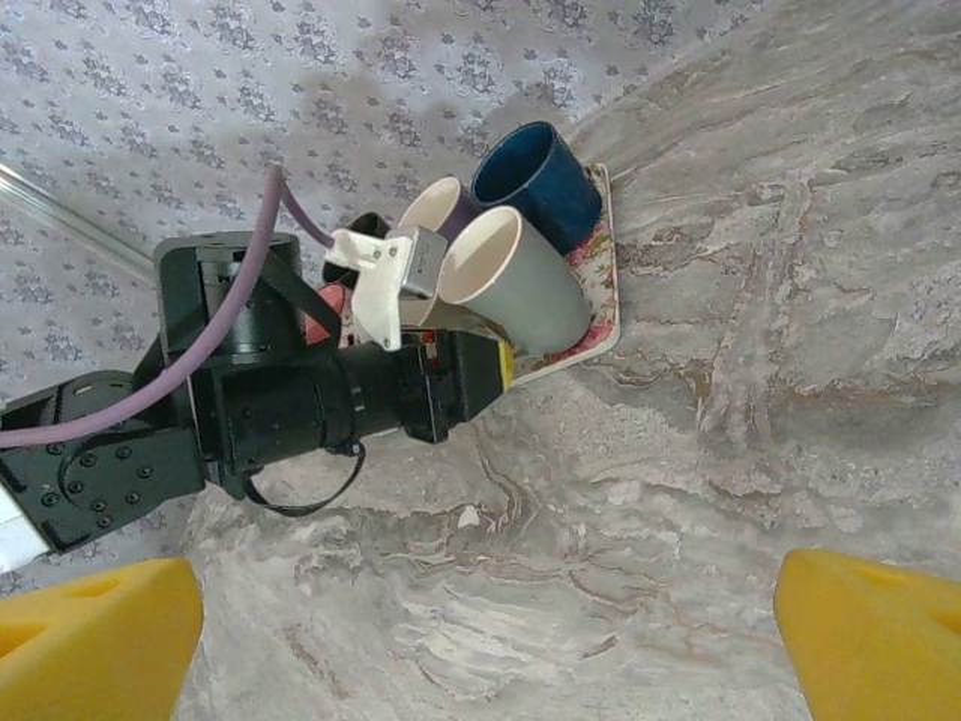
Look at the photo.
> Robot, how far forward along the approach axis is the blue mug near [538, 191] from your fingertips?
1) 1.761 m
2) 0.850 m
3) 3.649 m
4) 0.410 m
4
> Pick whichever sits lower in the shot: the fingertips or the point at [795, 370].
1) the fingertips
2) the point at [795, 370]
1
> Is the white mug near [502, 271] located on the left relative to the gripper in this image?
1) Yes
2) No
2
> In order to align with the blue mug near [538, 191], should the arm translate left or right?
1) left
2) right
2
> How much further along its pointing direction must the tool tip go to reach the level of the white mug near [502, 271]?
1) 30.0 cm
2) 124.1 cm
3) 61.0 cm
1
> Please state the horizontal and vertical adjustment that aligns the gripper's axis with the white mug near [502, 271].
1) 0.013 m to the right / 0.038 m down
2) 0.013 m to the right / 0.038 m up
1
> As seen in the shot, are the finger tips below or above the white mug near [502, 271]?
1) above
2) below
2
